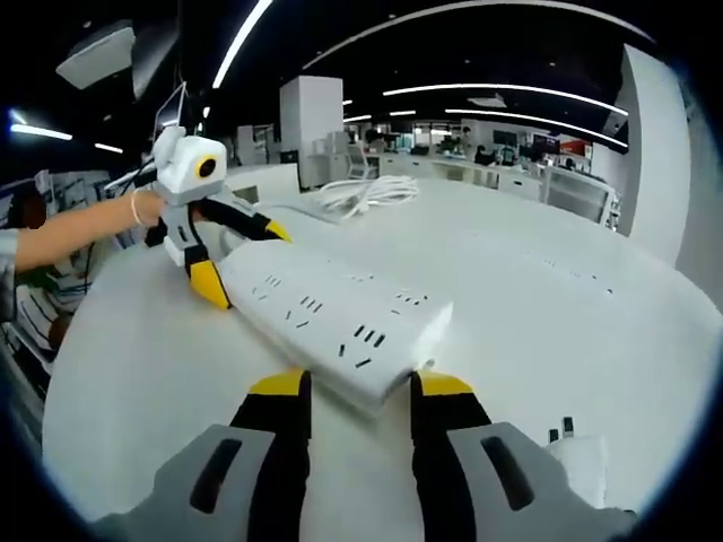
1. Which one is closer to the lens, pixel (346,459) or pixel (390,291), in this image? Answer in a sentence.
It's pixel (346,459).
2. Tell me how far into the scene pixel (247,322) sits, measured from the camera. Tell me briefly.
Maybe 18.5 centimetres.
3. Which object, pixel (231,300) or pixel (524,189), has more distance to the camera? Answer in a sentence.
I think pixel (524,189).
